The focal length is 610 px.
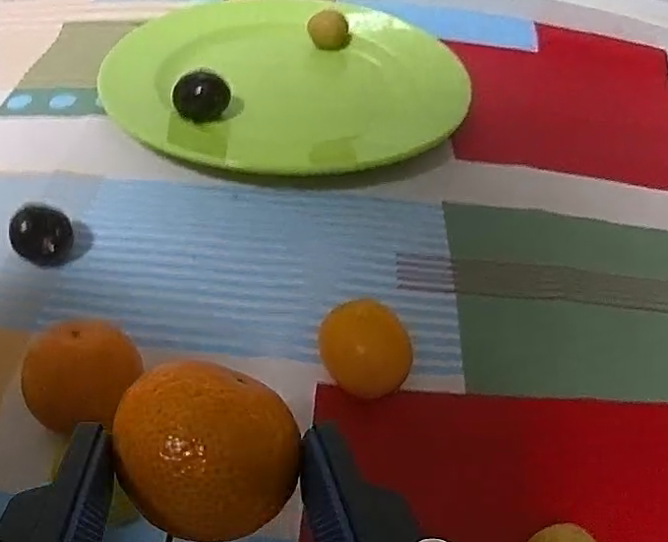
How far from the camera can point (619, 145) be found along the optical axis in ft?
1.164

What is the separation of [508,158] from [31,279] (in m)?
0.253

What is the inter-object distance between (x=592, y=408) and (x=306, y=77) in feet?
0.829

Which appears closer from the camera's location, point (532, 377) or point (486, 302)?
point (532, 377)

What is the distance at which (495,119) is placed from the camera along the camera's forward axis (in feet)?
1.165

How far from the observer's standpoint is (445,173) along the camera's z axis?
31.1 centimetres

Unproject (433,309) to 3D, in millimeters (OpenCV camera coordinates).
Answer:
(41, 15, 245)

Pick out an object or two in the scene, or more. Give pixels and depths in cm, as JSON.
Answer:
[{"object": "green plate", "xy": [394, 135], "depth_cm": 30.9}, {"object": "tabletop", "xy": [639, 465], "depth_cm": 20.2}, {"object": "dark plum", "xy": [40, 236], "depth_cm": 22.8}]

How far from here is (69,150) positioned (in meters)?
0.301

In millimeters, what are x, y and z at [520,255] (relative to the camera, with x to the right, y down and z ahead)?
(87, -7, 273)

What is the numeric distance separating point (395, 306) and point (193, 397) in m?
0.145

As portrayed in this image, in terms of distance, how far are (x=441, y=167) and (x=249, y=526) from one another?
9.51 inches

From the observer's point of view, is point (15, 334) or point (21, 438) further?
point (15, 334)

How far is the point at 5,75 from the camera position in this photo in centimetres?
36.1

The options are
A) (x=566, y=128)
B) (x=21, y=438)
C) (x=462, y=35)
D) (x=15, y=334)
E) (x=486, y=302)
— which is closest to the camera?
(x=21, y=438)

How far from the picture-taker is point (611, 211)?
305 millimetres

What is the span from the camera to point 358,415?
207 mm

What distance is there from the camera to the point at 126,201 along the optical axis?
0.275 metres
